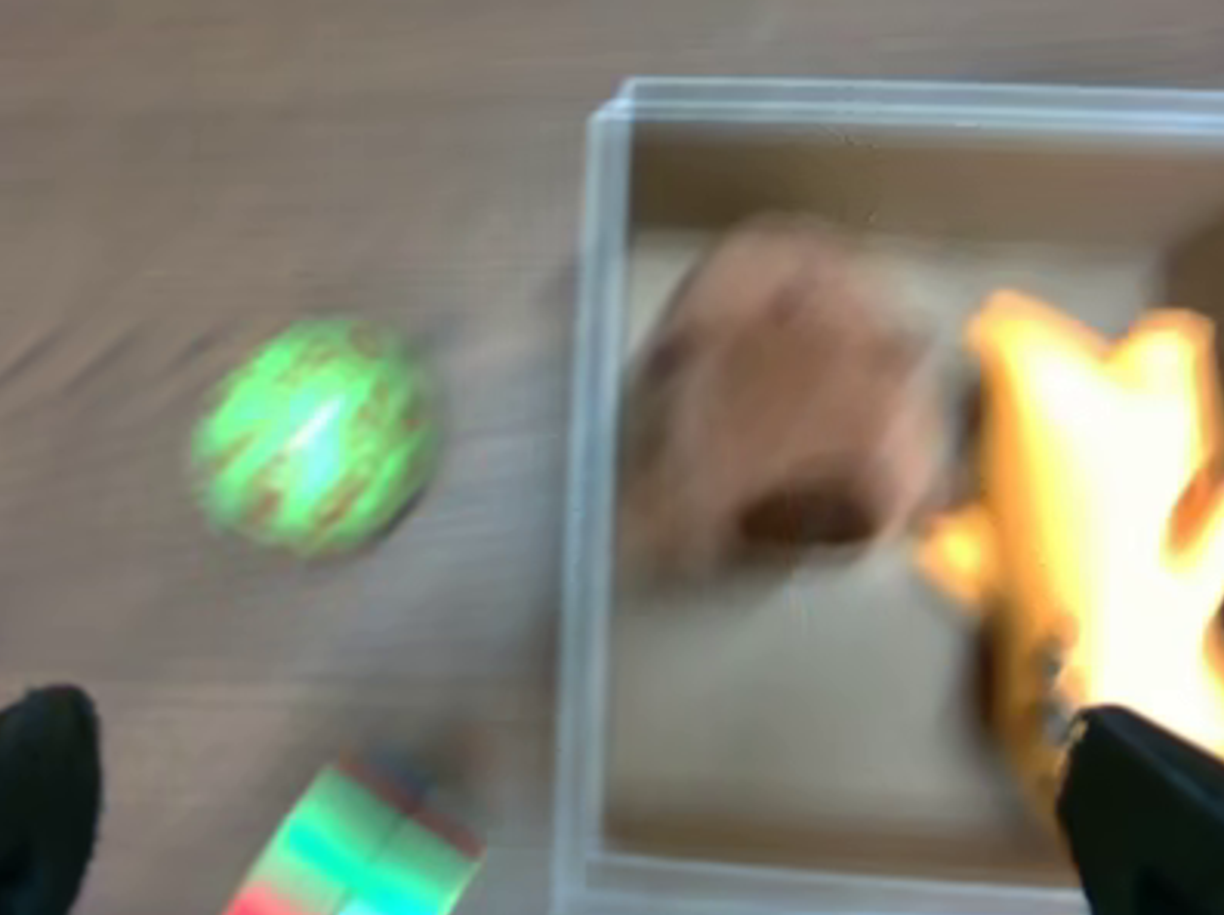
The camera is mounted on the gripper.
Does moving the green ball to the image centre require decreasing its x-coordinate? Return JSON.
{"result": "no"}

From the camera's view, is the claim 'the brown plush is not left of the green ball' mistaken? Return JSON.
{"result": "no"}

